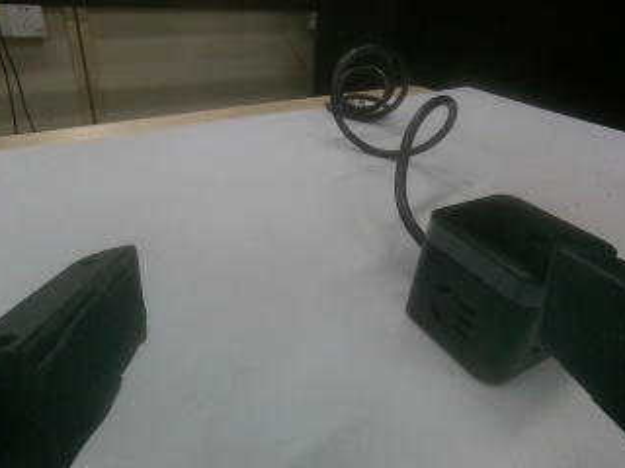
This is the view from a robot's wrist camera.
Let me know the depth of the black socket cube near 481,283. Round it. Around 17 cm.
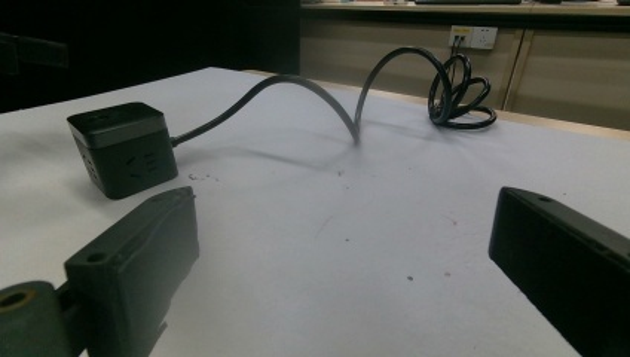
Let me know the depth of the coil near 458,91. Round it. Around 34 cm.
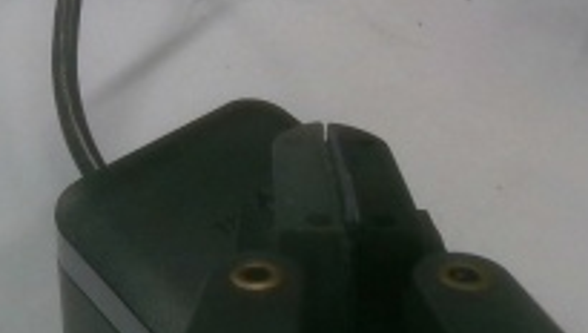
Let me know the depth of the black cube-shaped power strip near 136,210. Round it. Around 12 cm.
